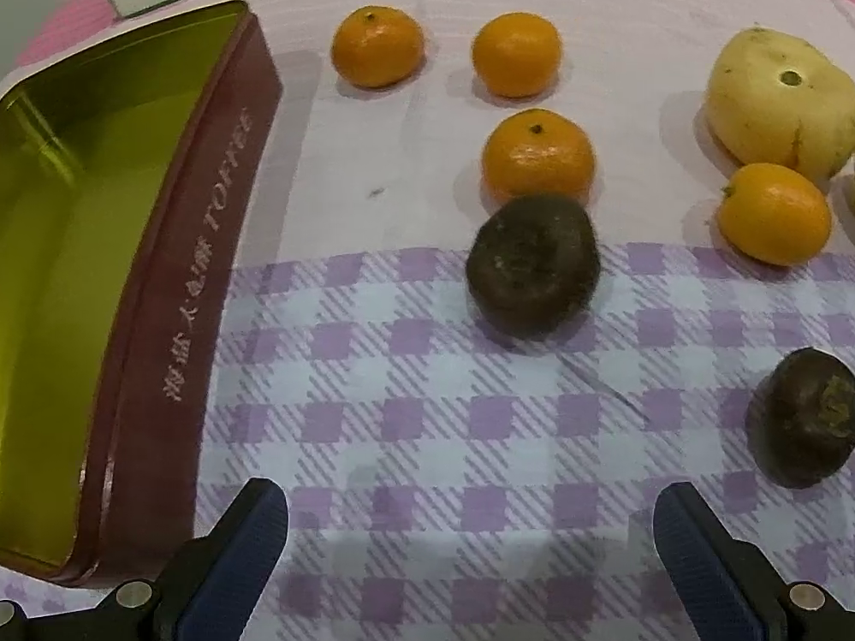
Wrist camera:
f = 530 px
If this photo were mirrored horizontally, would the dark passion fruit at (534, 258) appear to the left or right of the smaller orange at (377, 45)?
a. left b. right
a
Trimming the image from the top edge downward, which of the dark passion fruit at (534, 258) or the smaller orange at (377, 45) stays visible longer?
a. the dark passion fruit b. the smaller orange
a
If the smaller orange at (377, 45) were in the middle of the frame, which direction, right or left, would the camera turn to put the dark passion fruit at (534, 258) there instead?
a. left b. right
b
